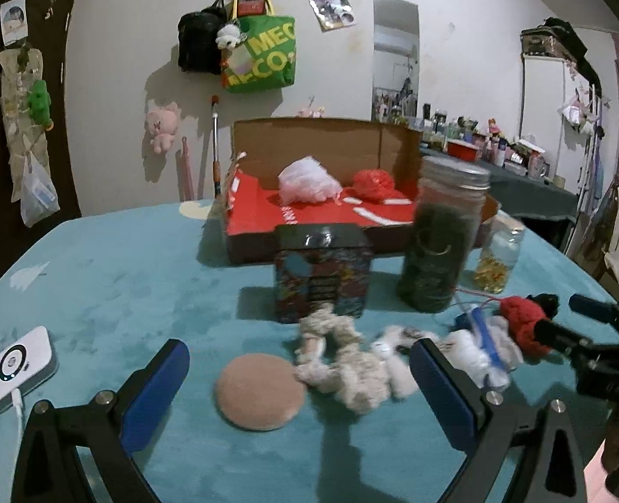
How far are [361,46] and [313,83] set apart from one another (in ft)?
1.162

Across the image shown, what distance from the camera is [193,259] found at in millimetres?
279

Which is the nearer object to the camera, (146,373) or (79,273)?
(146,373)

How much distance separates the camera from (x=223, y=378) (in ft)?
0.462

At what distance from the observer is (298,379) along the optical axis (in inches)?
5.87

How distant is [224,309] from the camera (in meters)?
0.212

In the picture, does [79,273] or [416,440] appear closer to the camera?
[416,440]

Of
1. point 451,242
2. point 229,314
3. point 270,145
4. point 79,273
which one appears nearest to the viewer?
point 451,242

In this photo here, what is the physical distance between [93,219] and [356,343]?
528mm

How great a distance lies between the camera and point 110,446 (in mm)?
38

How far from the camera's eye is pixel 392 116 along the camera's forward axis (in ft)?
4.324

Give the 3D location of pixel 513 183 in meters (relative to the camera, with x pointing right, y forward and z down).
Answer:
(0.870, 0.871, -0.302)

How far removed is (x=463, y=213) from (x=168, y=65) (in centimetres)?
145.9

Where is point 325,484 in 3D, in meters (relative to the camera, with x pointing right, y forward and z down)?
(0.010, 0.097, 0.117)

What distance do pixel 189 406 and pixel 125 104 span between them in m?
1.521

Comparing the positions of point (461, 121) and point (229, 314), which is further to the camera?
point (461, 121)

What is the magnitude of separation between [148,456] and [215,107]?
136.5 centimetres

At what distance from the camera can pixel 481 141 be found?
1.111m

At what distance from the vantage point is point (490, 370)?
5.27 inches

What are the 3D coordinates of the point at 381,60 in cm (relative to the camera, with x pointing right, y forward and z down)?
(100.6, 286.8, -260.7)

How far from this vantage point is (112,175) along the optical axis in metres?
1.165

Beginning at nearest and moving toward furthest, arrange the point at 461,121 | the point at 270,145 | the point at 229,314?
the point at 229,314
the point at 270,145
the point at 461,121

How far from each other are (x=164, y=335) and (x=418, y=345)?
0.179 metres
